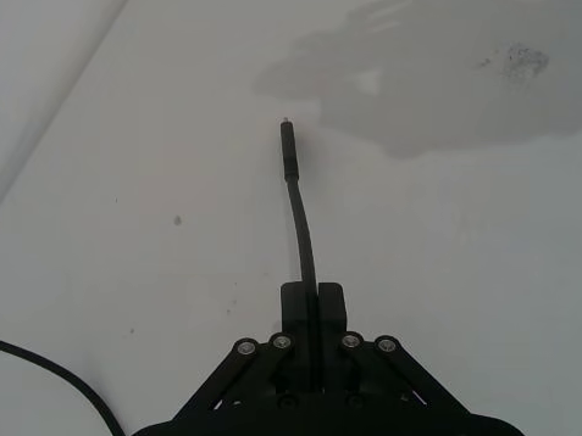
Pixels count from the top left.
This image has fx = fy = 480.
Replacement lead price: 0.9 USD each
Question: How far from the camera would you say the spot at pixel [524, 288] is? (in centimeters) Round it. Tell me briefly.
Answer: 16 centimeters, roughly.

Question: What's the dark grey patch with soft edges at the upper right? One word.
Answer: Shadow

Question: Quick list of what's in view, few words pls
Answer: gripper, cables, white surface, shadow

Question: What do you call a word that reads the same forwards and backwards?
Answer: a palindrome

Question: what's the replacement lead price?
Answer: 0.9 USD each

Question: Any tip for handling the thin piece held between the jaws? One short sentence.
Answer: Grip it gently and avoid bending it sharply or knocking its tip.

